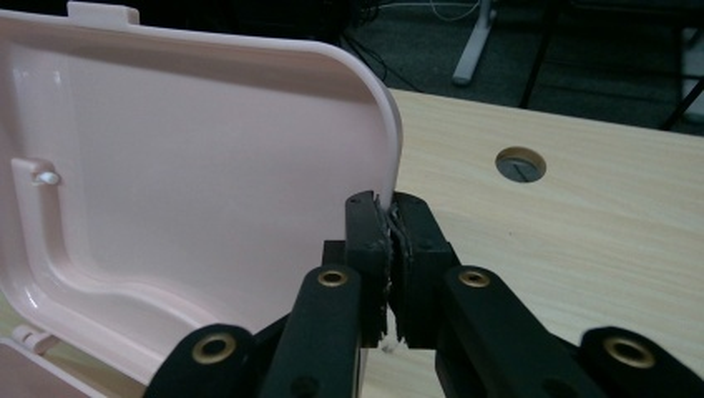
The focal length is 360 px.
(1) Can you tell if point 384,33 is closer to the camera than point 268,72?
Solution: no
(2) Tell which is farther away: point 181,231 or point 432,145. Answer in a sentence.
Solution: Between point 181,231 and point 432,145, the greater distance from the camera belongs to point 432,145.
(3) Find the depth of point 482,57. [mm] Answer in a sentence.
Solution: From the viewpoint of this photo, point 482,57 is 1483 mm away.
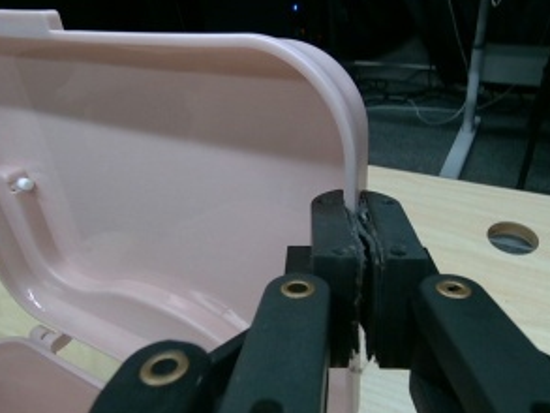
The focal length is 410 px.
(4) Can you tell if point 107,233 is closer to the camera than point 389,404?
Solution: yes
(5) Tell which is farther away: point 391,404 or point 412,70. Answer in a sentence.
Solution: Between point 391,404 and point 412,70, the greater distance from the camera belongs to point 412,70.
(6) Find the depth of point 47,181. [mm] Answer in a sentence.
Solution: From the viewpoint of this photo, point 47,181 is 242 mm away.
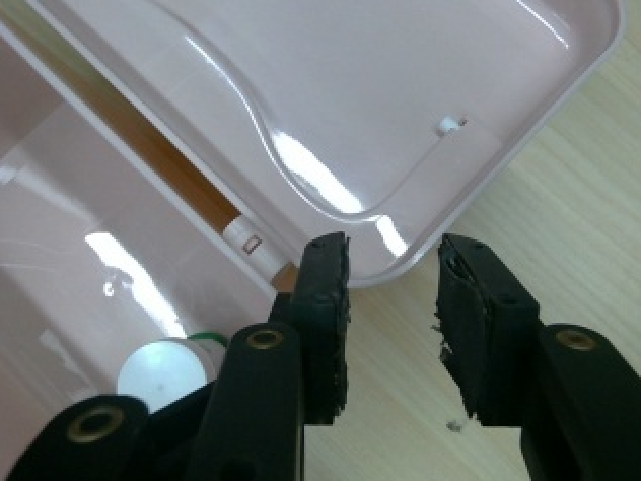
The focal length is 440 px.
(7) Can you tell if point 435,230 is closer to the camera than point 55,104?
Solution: yes
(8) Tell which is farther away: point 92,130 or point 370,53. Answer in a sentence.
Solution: Between point 92,130 and point 370,53, the greater distance from the camera belongs to point 92,130.
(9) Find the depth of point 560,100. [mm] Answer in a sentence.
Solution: From the viewpoint of this photo, point 560,100 is 146 mm away.
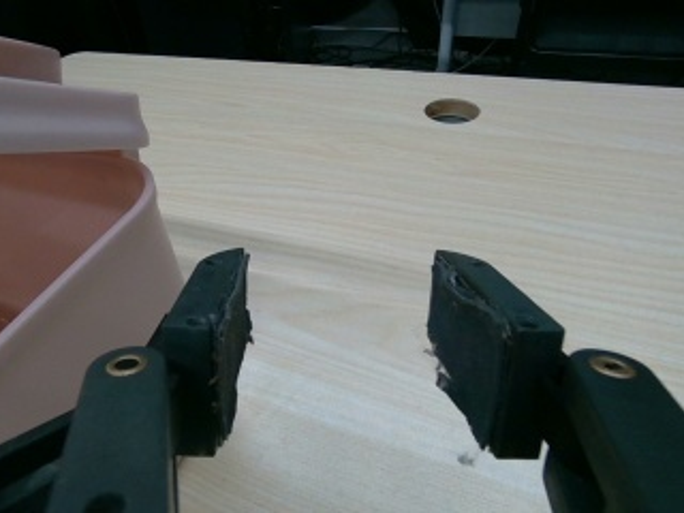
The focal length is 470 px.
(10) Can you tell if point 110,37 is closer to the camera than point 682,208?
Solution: no
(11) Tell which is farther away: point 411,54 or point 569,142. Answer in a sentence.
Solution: Between point 411,54 and point 569,142, the greater distance from the camera belongs to point 411,54.
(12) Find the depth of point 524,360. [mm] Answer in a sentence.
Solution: From the viewpoint of this photo, point 524,360 is 74 mm away.
